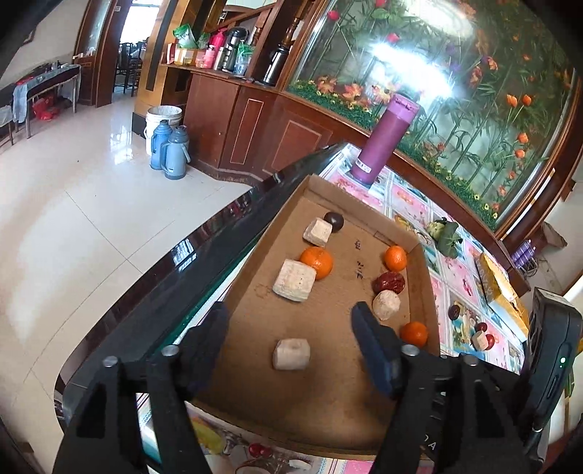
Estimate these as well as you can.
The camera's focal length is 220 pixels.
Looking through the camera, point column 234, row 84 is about 1049 mm away.
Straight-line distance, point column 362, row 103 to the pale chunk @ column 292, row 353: 1377 mm.
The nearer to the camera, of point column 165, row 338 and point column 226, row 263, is point column 165, row 338.
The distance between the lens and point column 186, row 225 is 1167 mm.
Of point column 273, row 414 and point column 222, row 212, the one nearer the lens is point column 273, row 414.
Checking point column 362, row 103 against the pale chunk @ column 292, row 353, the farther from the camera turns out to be point column 362, row 103.
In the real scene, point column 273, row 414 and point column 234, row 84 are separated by 1451 mm, point to point.
